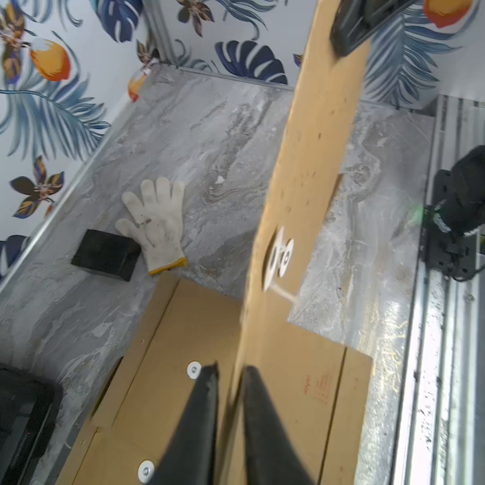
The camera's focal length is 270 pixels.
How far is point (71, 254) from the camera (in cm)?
55.1
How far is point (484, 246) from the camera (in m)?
0.45
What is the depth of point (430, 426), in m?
0.38
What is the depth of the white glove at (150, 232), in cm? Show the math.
Actual size ≈ 20.1 cm
Endpoints: (149, 179), (152, 274)
Apparent size = √((152 - 149)² + (274 - 179)²) = 95 px
Distance from the camera = focal length · actual size / apparent size = 270 · 20.1 / 95 = 57.1 cm
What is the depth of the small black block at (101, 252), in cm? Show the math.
Actual size ≈ 11.2 cm
Endpoints: (78, 247), (136, 261)
Apparent size = √((136 - 78)² + (261 - 247)²) = 60 px
Distance from the camera = focal length · actual size / apparent size = 270 · 11.2 / 60 = 50.4 cm
